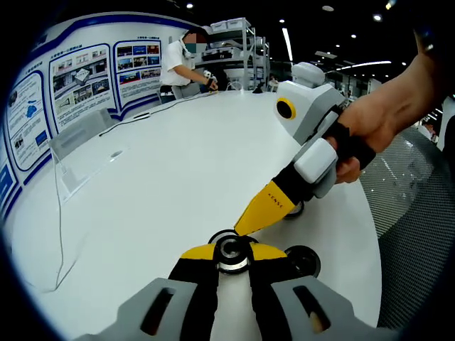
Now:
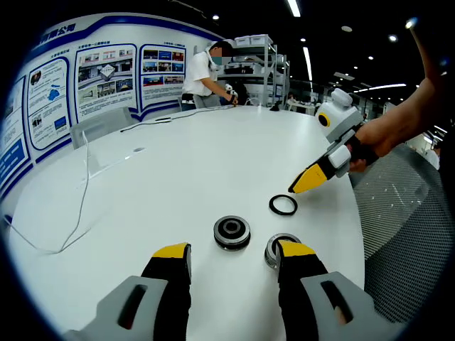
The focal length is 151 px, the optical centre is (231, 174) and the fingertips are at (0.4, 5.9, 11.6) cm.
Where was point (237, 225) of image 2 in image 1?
[236, 245]
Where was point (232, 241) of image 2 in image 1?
[233, 267]
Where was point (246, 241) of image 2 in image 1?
[249, 263]
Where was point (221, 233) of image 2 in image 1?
[219, 257]
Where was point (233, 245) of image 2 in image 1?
[235, 271]
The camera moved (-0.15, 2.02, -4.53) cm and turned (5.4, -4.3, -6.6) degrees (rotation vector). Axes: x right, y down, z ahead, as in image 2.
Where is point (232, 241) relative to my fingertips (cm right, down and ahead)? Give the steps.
Same point in image 1: (233, 267)
Lens distortion: too large to triangulate
Depth ~ 15.0 cm
Right of the camera ~ 0.1 cm
Down from the camera ~ 7.1 cm
From the fingertips = (right, down, depth) - fingertips = (0.1, 7.1, 15.0) - (0.4, 5.9, 11.6) = (-0.3, 1.2, 3.4) cm
Between the fingers? no
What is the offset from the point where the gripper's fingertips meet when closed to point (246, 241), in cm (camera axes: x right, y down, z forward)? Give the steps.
Same point in image 1: (249, 263)
Lens distortion: too large to triangulate
Depth ~ 16.0 cm
Right of the camera ~ 1.7 cm
Down from the camera ~ 7.7 cm
From the fingertips = (right, down, depth) - fingertips = (1.7, 7.7, 16.0) - (0.4, 5.9, 11.6) = (1.3, 1.8, 4.4) cm
Between the fingers? no
